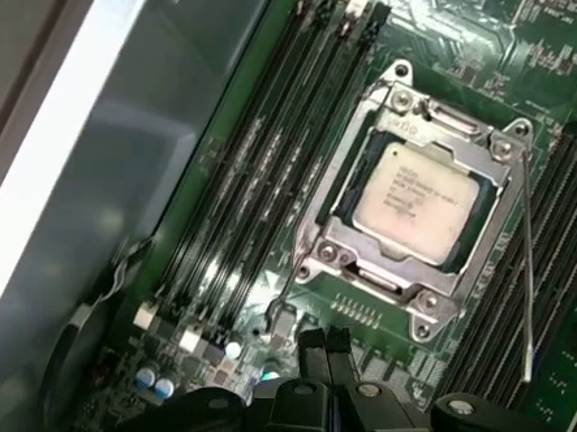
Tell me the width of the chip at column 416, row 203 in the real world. 4.2cm
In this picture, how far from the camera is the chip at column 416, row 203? 20.8cm
